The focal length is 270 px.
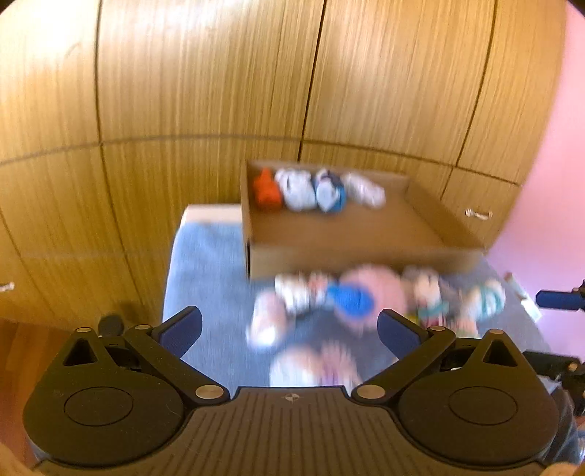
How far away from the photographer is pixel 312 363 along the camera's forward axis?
17.2 centimetres

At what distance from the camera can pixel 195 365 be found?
199 mm

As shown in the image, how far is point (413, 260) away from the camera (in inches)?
12.07

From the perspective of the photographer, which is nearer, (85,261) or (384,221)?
(384,221)

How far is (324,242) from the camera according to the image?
13.49 inches

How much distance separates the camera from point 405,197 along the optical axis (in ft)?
1.639

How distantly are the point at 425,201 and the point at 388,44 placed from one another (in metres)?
0.283

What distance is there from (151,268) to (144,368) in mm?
546

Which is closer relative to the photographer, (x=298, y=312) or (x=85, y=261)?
(x=298, y=312)

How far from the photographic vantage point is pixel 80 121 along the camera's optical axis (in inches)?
12.33

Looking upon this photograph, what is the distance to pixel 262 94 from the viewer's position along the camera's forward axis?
1.209 feet

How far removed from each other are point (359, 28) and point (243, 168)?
294 millimetres

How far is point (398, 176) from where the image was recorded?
0.487m

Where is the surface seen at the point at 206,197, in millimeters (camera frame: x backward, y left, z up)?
(-464, 160, 86)

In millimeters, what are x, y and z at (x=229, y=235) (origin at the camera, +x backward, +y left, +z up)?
(-335, 83, 13)

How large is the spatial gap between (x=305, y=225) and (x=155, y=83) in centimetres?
31.8

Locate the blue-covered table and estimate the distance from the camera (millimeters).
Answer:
(205,264), 292 millimeters

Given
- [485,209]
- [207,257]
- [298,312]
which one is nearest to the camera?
[298,312]
